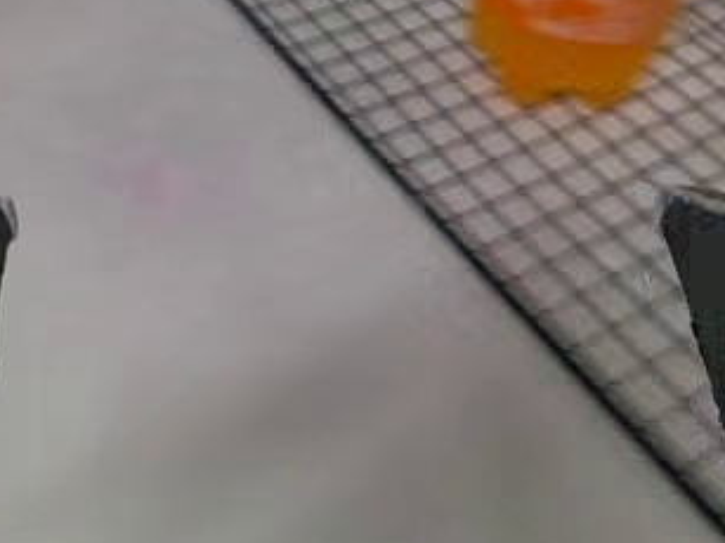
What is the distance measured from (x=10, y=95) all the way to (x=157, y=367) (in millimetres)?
114

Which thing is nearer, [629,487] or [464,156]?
[629,487]

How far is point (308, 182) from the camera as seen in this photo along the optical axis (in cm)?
27.7

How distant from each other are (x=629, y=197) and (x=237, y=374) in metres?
0.131

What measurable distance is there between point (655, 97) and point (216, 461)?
0.624ft

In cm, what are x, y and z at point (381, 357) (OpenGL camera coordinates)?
(0.4, -2.1, -24.4)

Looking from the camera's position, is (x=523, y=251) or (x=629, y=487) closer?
(x=629, y=487)

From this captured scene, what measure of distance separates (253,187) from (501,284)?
0.250 ft

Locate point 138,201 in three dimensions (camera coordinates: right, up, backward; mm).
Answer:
(-65, 20, -266)

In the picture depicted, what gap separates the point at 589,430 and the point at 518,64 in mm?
117

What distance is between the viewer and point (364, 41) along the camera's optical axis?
0.320 m

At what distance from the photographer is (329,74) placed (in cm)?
30.8

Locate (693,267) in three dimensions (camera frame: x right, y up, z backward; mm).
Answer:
(34, 1, -101)

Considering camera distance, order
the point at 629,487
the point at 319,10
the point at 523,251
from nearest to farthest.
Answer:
the point at 629,487
the point at 523,251
the point at 319,10

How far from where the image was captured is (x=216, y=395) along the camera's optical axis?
0.232 m

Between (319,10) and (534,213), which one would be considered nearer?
(534,213)

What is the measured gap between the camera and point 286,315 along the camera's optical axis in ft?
0.817

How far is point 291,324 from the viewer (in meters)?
0.247

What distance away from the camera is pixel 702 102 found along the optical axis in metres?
0.315

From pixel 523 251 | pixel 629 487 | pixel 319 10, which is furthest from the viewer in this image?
pixel 319 10

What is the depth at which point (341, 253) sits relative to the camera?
0.863 ft

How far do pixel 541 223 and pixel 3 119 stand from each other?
168 millimetres

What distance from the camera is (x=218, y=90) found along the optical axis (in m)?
0.298
